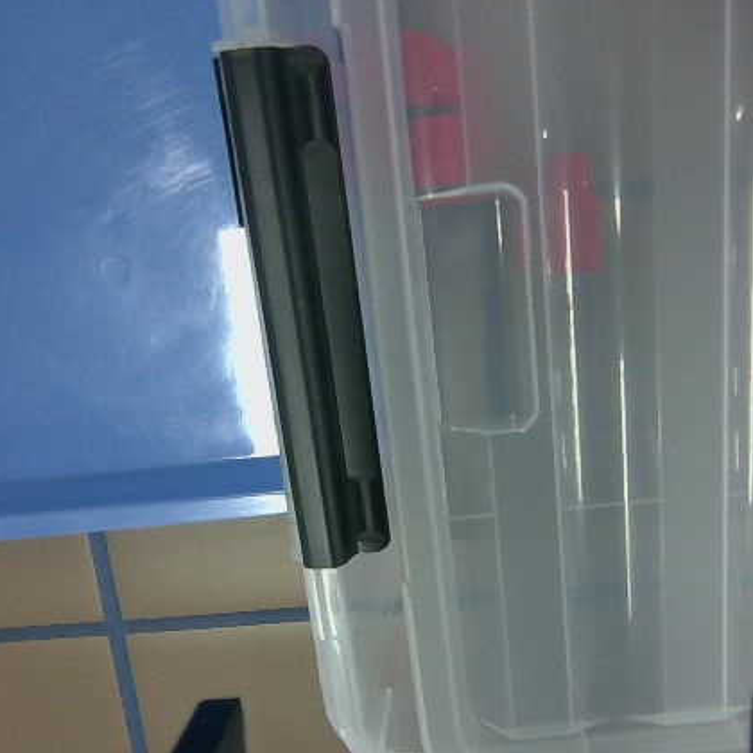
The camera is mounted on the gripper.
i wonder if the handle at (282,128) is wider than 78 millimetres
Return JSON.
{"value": false}
